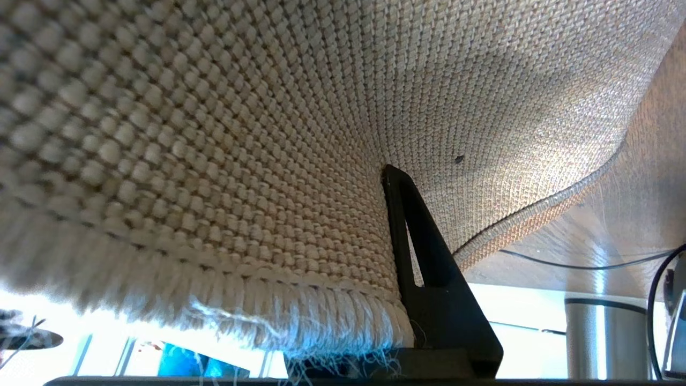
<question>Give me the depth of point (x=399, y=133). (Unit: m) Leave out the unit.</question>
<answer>0.099</answer>
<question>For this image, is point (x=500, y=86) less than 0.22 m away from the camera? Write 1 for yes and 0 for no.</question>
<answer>1</answer>
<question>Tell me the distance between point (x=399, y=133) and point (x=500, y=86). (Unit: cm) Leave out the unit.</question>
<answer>3.5</answer>
